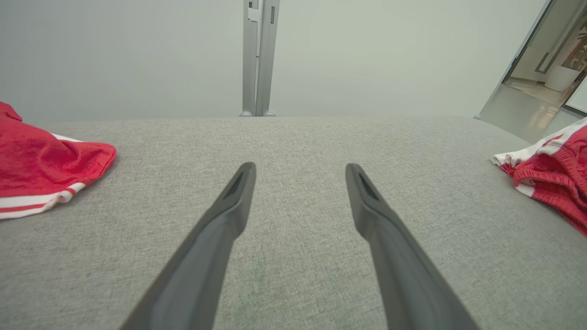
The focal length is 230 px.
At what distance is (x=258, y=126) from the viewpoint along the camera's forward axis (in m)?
0.30

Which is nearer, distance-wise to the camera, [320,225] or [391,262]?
[391,262]

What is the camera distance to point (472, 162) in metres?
0.30

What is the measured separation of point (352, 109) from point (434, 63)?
319mm

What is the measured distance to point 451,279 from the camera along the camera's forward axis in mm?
154

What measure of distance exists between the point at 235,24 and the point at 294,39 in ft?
0.49

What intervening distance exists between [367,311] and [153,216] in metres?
0.16

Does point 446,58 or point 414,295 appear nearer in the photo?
point 414,295

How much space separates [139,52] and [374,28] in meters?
0.59

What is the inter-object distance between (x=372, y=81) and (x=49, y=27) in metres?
0.79

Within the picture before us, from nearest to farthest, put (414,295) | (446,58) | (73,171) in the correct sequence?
1. (414,295)
2. (73,171)
3. (446,58)

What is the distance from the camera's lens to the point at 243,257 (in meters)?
0.14

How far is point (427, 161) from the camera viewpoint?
0.28 meters

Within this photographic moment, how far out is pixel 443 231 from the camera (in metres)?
0.19

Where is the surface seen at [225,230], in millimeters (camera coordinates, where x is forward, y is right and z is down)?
(73, -22, 24)

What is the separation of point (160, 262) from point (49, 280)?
5.8 cm

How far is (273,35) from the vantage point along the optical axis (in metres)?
0.55

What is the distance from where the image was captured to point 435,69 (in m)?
0.75

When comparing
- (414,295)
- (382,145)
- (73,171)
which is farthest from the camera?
(382,145)

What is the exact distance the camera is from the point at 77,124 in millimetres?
260

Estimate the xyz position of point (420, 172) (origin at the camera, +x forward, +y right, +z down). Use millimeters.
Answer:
(257, 148, 18)

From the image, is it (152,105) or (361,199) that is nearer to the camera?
(361,199)

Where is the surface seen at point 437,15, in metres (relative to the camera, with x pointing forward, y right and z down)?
(0.638, 0.426, -0.418)
